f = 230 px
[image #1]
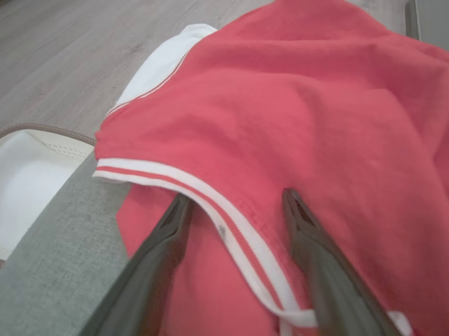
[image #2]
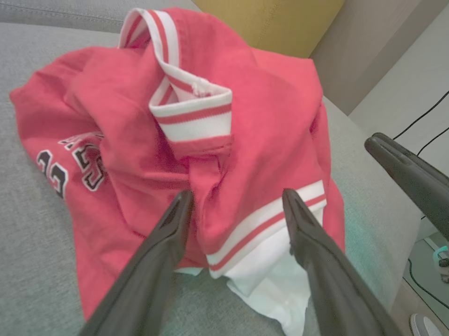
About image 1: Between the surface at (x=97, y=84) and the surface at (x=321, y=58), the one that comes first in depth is the surface at (x=321, y=58).
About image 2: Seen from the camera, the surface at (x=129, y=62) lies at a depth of 5 inches.
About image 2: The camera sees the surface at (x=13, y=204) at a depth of 5 inches.
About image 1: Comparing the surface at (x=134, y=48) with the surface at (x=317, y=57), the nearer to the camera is the surface at (x=317, y=57).
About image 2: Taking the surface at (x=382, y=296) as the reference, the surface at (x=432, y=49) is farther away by 20 inches.
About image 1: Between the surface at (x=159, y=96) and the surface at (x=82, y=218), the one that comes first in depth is the surface at (x=82, y=218).
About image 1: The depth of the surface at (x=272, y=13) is 7 inches.
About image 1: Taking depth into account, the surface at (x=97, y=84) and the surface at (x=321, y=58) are 31 inches apart.
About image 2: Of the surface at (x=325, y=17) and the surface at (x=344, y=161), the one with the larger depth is the surface at (x=325, y=17).
